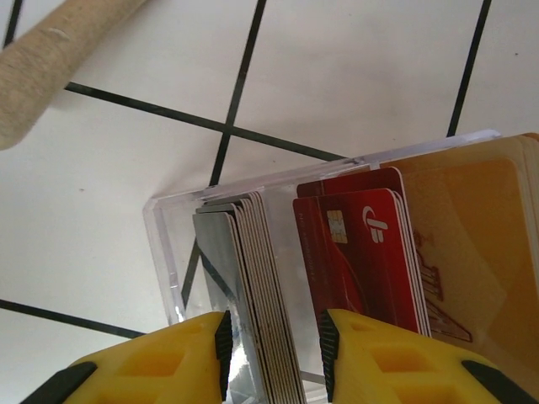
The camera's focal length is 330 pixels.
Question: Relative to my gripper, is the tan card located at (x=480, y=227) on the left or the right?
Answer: right

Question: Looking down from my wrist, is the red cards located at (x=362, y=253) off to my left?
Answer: nope

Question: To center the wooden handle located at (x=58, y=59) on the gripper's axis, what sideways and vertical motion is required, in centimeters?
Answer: 7.4 cm left; 6.7 cm up

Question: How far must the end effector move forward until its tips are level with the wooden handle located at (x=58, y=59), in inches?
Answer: ~2.2 in

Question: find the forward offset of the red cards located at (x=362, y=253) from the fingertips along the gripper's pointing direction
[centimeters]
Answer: ~1.3 cm

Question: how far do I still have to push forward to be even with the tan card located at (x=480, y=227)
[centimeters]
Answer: ~0.5 cm

